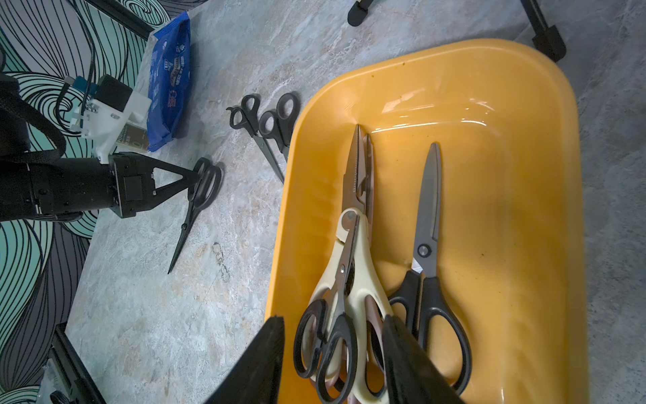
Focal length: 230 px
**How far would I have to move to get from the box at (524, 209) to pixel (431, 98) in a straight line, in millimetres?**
92 millimetres

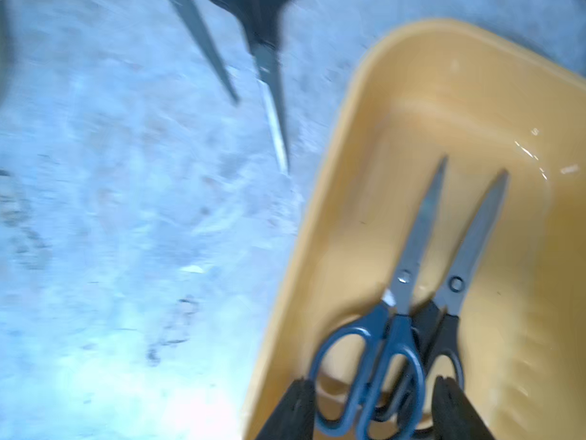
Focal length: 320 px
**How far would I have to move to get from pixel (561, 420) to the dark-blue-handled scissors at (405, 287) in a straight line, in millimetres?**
102 millimetres

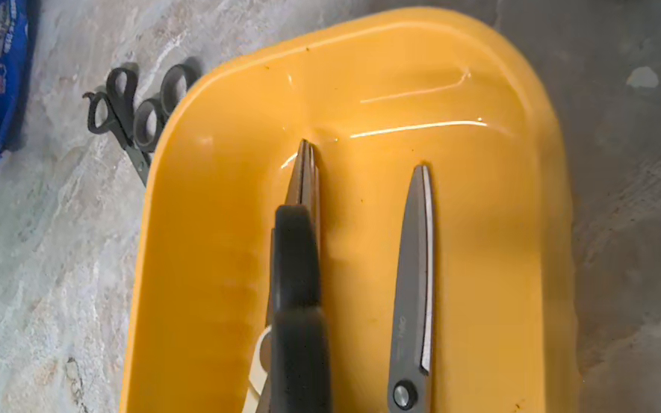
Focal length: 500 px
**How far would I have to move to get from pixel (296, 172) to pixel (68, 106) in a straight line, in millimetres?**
278 millimetres

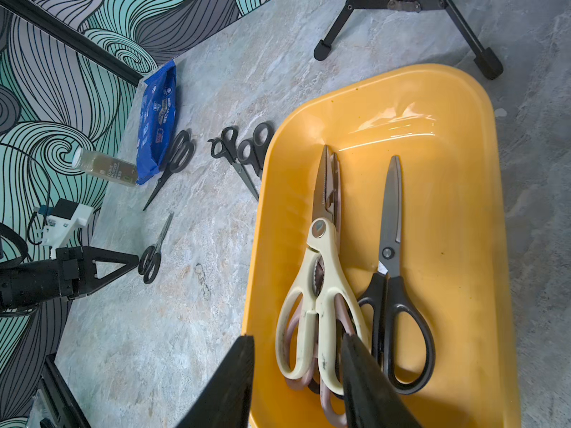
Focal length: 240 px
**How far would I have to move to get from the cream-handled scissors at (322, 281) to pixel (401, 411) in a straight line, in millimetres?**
140 millimetres

